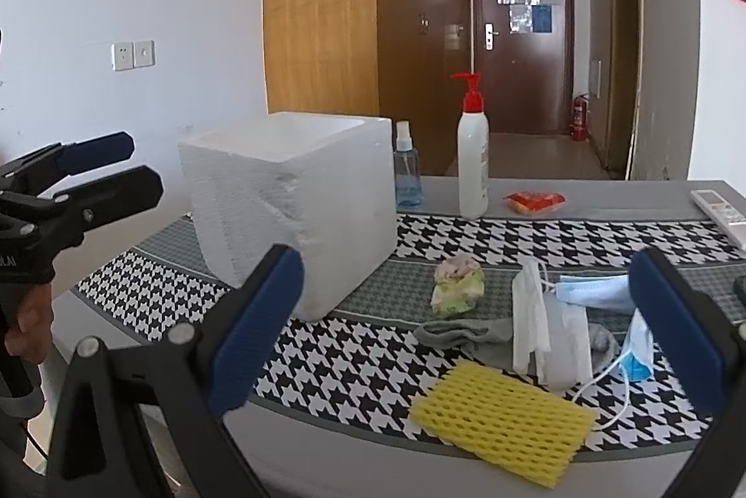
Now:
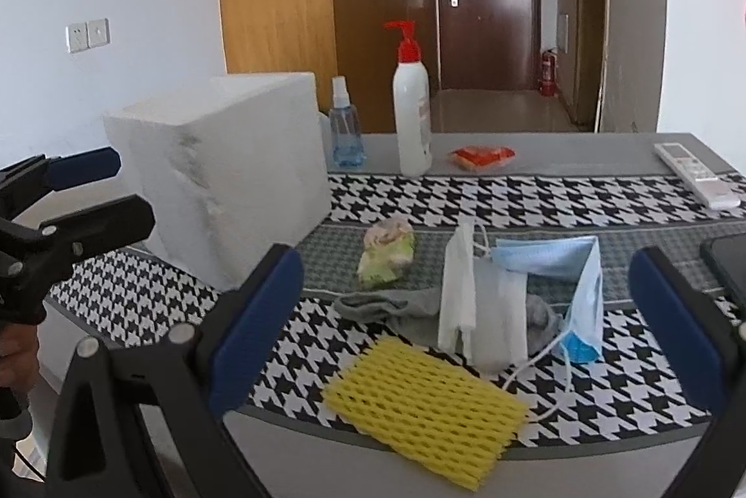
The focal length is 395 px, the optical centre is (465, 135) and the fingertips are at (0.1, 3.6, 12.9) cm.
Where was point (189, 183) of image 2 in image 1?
[280, 215]
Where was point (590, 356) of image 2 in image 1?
[643, 375]
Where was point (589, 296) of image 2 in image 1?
[642, 325]
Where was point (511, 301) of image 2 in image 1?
[575, 329]
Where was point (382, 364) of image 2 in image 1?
[464, 383]
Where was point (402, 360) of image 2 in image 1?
[482, 379]
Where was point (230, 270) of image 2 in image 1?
[313, 297]
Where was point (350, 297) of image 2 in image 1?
[432, 325]
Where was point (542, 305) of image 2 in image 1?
[604, 332]
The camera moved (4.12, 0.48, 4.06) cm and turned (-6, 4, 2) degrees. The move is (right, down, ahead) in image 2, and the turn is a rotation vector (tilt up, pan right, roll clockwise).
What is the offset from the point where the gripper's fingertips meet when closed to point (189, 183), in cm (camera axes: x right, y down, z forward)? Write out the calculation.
In image 1: (280, 215)
Lens distortion: too large to triangulate
Depth by eye ~ 24.3 cm
Right of the camera ~ -20.9 cm
Down from the camera ~ 3.6 cm
Offset = (right, down, depth) - fingertips = (-20.9, 3.6, 24.3) - (0.1, 3.6, 12.9) = (-21.0, 0.0, 11.4) cm
Between the fingers? no
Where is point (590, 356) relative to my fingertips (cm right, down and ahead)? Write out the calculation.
In image 1: (643, 375)
Lens distortion: too large to triangulate
Depth by eye ~ 22.3 cm
Right of the camera ~ 8.3 cm
Down from the camera ~ 14.7 cm
Offset = (right, down, depth) - fingertips = (8.3, 14.7, 22.3) - (0.1, 3.6, 12.9) = (8.2, 11.1, 9.4) cm
Between the fingers? no
